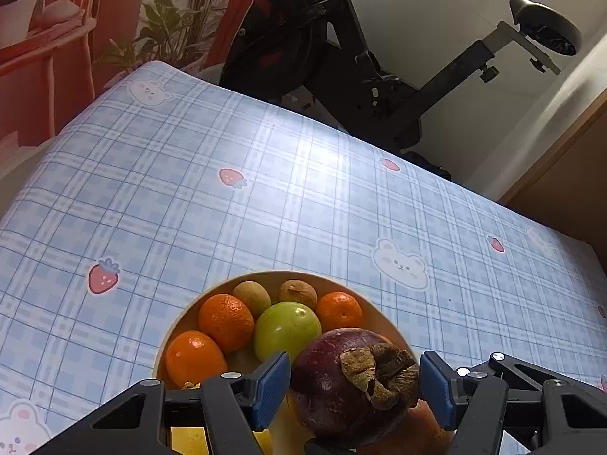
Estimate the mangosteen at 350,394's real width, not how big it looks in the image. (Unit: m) Somewhere near 0.051 meters.
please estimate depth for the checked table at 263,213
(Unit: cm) 32.4 centimeters from the camera.
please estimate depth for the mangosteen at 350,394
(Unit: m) Close to 0.138 meters.
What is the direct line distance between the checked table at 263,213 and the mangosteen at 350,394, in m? That's roughly 0.226 meters.
